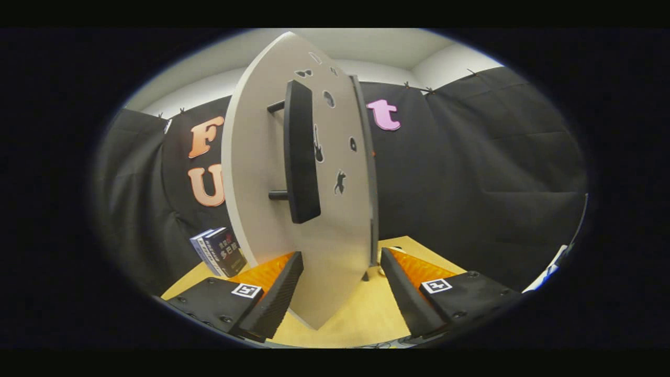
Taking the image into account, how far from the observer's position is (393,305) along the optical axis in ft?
1.217

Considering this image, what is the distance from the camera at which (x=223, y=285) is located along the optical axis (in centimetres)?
7.0

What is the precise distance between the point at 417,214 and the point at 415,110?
81.6cm

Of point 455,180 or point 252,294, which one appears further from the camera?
point 455,180

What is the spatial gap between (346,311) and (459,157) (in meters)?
1.151

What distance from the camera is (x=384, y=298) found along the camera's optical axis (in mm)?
409

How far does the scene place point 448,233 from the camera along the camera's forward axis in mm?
994

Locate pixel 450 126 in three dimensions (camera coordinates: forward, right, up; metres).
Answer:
(0.913, 0.777, 0.543)

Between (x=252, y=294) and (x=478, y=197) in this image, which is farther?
(x=478, y=197)

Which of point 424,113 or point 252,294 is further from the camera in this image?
point 424,113

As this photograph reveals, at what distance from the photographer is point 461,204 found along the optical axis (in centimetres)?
92.8

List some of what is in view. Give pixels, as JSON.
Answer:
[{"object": "cabinet door", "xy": [261, 172]}]

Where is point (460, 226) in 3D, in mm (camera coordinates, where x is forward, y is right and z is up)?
(931, 826, -246)

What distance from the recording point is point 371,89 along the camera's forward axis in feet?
3.080

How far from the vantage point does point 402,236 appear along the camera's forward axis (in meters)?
0.914

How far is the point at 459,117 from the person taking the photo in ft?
2.724

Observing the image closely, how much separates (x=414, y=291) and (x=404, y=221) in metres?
0.984

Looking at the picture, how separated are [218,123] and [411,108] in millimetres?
1306
